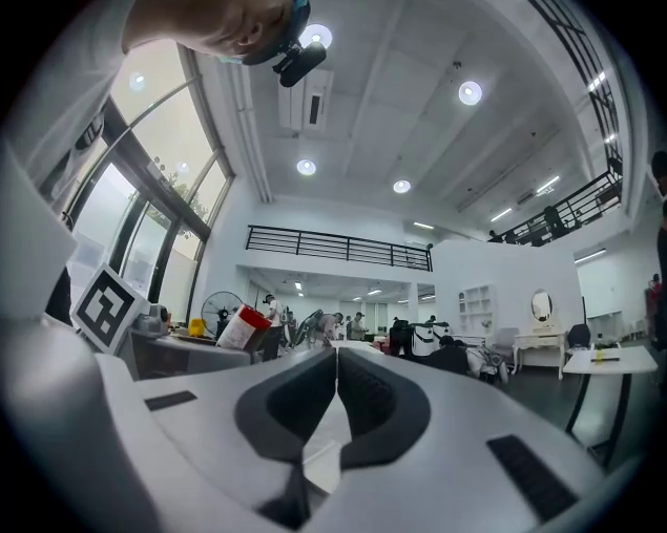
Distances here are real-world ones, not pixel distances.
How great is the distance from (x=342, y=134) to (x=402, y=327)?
4880 millimetres

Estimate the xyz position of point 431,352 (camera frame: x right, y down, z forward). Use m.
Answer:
(2.456, 2.166, 3.305)

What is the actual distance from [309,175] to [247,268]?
352.4cm

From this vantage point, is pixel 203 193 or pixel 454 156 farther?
pixel 454 156

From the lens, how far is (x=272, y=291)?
5.63 metres

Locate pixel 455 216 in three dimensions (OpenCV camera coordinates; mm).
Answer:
(4876, -2024, 5237)

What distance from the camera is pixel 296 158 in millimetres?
4170

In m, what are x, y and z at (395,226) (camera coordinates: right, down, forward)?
(2.134, -1.403, 5.146)

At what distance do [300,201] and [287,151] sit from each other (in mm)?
1590

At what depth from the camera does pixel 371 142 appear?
3668 millimetres

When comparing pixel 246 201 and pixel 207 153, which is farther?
pixel 246 201

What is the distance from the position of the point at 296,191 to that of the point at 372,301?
4.73 metres

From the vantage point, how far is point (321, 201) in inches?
195.43

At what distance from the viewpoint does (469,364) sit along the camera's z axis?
49.91 inches

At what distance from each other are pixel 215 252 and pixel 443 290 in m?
5.95

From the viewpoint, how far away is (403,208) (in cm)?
510.0

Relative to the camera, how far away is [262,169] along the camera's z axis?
141.31 inches

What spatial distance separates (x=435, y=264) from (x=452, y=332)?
2.12m

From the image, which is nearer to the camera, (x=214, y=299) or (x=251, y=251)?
(x=214, y=299)

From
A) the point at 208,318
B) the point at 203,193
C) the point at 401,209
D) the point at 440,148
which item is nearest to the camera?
the point at 208,318

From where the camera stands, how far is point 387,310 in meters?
5.80

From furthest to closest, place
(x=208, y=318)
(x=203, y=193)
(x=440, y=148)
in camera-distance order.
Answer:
(x=440, y=148) → (x=203, y=193) → (x=208, y=318)

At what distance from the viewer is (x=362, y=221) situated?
4.96 m
